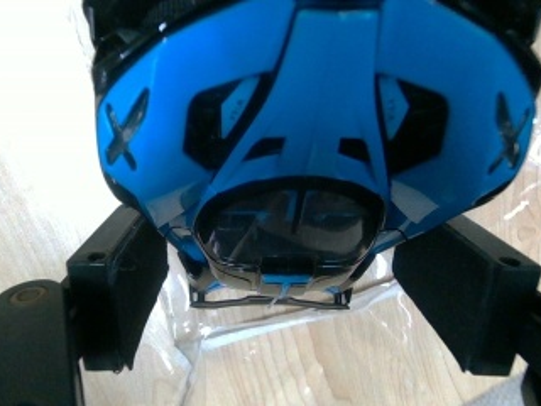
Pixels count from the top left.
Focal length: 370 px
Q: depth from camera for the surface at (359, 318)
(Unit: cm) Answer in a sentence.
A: The range from the camera to the surface at (359, 318) is 27.3 centimetres.
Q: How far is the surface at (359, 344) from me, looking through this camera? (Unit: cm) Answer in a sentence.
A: Relative to the camera, the surface at (359, 344) sits at a depth of 27.9 centimetres.
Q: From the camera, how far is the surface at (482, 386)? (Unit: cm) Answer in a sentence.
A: Seen from the camera, the surface at (482, 386) lies at a depth of 31.9 centimetres.
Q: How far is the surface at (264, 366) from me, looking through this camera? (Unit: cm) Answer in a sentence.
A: In this image, the depth of the surface at (264, 366) is roughly 26.8 centimetres.
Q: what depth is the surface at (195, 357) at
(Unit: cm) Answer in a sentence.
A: The surface at (195, 357) sits 25.3 centimetres from the camera.
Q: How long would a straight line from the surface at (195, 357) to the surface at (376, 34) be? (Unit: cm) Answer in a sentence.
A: Taking depth into account, the surface at (195, 357) and the surface at (376, 34) are 25.6 centimetres apart.
